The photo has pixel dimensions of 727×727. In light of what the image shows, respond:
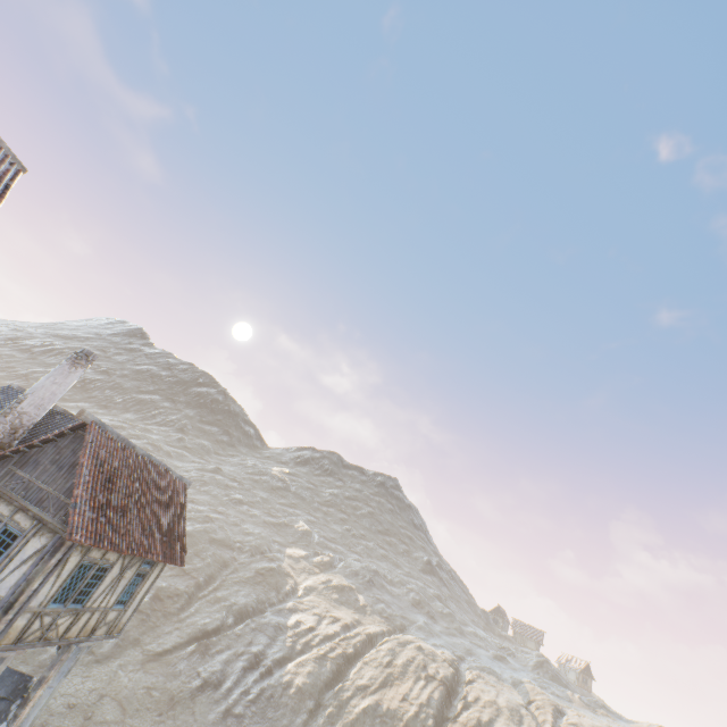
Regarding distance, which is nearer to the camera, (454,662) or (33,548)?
(33,548)

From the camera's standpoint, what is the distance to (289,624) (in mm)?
38875

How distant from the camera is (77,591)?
455 inches

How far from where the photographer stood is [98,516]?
11.5 m

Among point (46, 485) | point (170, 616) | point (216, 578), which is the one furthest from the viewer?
point (216, 578)

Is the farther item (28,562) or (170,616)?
(170,616)

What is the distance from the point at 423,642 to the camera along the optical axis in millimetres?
43969

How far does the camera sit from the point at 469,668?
4384cm

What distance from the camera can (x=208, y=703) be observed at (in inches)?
1058

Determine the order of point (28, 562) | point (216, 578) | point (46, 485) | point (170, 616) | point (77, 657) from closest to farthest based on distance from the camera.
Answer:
point (28, 562)
point (46, 485)
point (77, 657)
point (170, 616)
point (216, 578)

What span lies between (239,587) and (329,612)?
11.9m

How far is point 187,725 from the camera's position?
24891 mm

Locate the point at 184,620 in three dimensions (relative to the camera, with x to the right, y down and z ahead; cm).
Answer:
(-1649, 2371, 3350)

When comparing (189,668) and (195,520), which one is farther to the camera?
(195,520)

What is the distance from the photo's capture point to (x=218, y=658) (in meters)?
30.4

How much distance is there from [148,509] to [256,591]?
34886mm

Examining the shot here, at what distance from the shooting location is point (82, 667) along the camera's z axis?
2541 centimetres

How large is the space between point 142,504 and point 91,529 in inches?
127

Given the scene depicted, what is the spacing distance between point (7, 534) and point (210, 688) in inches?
1038

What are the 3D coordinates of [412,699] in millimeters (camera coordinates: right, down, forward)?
(4554, 30935, 33500)

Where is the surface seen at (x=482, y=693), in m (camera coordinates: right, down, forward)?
(12.17, 33.84, 37.28)

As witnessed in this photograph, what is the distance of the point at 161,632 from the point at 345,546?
4683 centimetres

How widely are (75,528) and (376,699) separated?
34.4 metres
